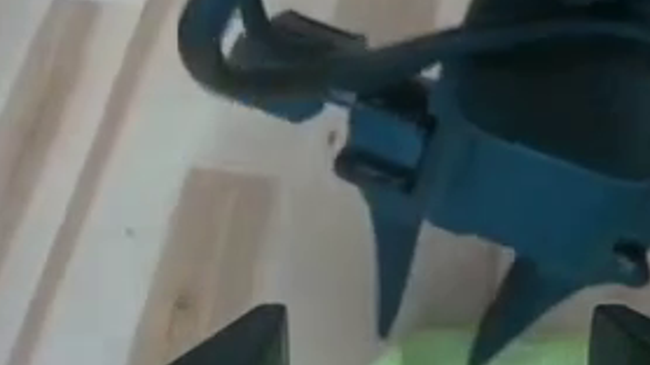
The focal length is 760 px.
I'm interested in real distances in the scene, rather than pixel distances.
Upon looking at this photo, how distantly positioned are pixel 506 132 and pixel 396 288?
0.109 metres

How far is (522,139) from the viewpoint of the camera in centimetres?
16.8

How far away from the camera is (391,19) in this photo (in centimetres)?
35.3

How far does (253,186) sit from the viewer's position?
1.046ft

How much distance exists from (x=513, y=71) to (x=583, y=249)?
0.154ft

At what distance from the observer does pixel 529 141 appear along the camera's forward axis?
16.8 cm

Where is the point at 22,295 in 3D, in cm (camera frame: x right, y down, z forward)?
(-11.8, 4.5, 30.2)

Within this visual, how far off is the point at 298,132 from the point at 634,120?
0.180 meters

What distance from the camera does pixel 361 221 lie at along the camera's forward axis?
0.310 metres

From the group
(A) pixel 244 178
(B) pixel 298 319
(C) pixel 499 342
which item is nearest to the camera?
(C) pixel 499 342

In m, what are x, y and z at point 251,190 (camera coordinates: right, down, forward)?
(-0.030, 0.004, 0.318)

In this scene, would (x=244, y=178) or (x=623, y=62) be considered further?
(x=244, y=178)

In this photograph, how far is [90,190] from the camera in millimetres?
320

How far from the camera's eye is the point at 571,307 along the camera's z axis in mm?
293

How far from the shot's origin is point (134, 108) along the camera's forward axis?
336 mm

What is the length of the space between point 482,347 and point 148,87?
0.599 ft

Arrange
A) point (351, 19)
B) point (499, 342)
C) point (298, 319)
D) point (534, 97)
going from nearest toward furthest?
1. point (534, 97)
2. point (499, 342)
3. point (298, 319)
4. point (351, 19)

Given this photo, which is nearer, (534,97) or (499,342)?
(534,97)

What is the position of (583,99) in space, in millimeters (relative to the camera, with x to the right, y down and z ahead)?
(59, -19, 171)

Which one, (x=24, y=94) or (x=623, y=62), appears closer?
(x=623, y=62)

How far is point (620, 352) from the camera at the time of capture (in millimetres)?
92

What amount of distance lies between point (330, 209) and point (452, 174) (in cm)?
13.3

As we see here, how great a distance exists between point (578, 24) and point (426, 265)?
144 mm
